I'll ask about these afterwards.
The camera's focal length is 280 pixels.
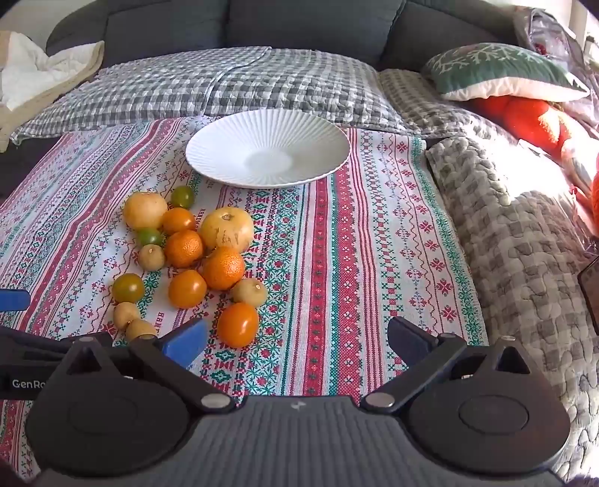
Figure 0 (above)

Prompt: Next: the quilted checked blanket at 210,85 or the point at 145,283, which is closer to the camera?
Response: the point at 145,283

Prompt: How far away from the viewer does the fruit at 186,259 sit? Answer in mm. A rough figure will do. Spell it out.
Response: two hundred thirty-seven millimetres

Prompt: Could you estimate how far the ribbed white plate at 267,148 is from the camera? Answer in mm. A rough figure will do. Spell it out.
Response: three hundred eighty-one millimetres

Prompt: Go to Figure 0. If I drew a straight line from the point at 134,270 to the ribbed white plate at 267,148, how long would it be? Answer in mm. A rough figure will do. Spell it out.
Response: two hundred forty-six millimetres

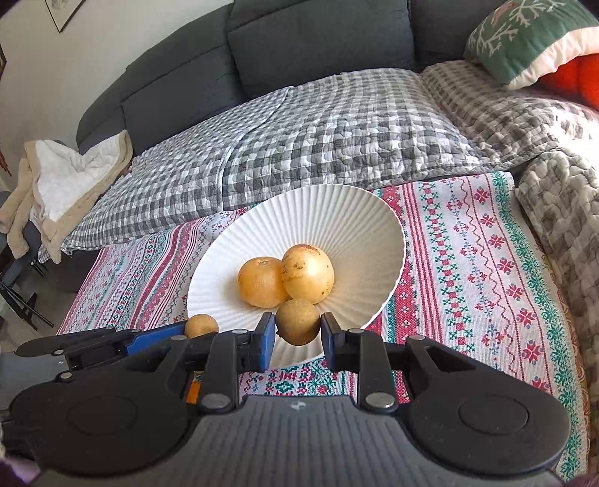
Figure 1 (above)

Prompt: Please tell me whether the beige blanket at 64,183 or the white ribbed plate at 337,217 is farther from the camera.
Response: the beige blanket

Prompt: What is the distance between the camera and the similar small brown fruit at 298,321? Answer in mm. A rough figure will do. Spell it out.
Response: one hundred thirty-six millimetres

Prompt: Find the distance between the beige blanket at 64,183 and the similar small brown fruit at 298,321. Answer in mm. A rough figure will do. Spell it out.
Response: one thousand three hundred fifty-eight millimetres

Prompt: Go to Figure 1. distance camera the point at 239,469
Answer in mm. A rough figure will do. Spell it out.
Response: thirty-seven millimetres

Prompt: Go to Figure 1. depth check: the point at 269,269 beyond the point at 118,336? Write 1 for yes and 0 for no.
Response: 1

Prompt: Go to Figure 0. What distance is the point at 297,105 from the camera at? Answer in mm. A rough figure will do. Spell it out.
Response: four hundred thirty-five millimetres

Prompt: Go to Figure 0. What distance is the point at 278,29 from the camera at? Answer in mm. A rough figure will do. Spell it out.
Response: six hundred ninety-three millimetres

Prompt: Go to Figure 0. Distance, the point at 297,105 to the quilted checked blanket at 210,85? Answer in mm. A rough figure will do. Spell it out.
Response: one hundred seventy-seven millimetres

